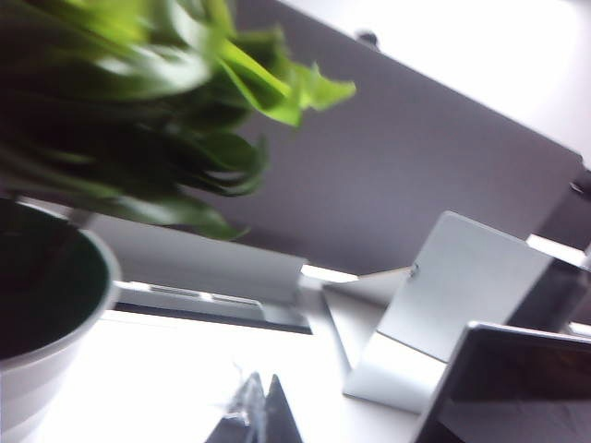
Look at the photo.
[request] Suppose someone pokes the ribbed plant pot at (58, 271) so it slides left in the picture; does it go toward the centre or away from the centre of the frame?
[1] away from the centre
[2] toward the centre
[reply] [1] away from the centre
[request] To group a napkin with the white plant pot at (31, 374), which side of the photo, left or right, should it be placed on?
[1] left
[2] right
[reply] [1] left
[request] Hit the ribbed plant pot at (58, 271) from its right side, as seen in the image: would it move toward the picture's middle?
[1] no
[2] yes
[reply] [1] no
